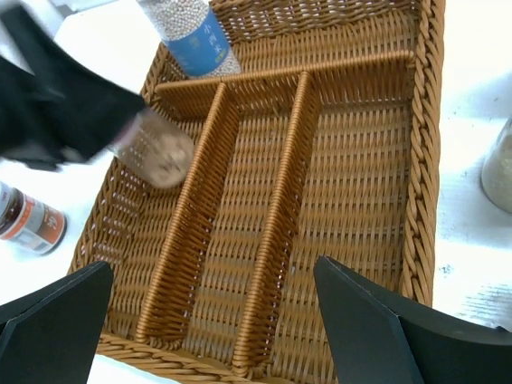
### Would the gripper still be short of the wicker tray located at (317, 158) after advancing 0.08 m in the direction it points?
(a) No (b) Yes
b

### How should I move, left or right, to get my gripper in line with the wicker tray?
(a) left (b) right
b

